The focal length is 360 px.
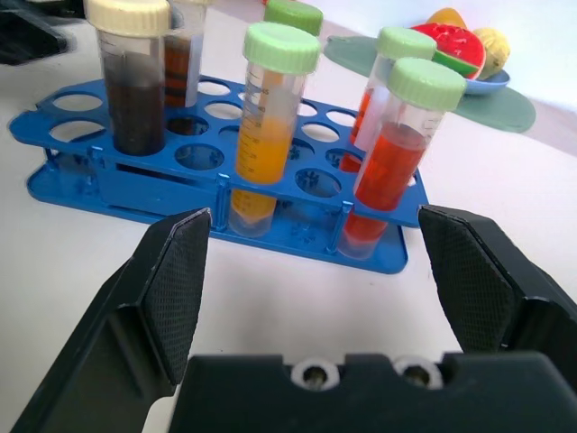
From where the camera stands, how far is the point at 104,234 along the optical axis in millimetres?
204

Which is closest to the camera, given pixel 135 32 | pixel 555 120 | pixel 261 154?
pixel 135 32

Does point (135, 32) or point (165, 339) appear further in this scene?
point (135, 32)

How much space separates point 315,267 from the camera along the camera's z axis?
0.219 meters

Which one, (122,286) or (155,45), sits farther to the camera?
(155,45)

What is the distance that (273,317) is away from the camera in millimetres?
186

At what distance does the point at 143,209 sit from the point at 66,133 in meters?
0.064

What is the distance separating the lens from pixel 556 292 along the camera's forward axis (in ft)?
0.203

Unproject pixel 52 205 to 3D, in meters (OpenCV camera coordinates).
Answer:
(-0.139, -0.006, 0.212)

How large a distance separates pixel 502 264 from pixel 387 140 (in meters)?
0.118

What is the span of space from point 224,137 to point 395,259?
5.35 inches

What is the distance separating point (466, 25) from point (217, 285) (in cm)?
62.6

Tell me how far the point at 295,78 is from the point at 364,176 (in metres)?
0.065

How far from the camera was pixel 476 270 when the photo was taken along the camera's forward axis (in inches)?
2.93

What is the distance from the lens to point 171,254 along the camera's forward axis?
7.4 centimetres

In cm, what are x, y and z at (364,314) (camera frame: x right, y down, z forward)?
(4.5, 5.5, 20.0)

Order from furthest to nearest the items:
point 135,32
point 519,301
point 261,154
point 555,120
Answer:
point 555,120 → point 261,154 → point 135,32 → point 519,301

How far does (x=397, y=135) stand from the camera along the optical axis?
0.564 ft

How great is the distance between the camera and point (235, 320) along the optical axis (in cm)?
18.0

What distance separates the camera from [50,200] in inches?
8.27

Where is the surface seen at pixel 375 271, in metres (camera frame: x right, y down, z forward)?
(0.058, 0.035, 0.224)

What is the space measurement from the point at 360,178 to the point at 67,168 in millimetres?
186

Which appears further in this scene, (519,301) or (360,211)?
(360,211)
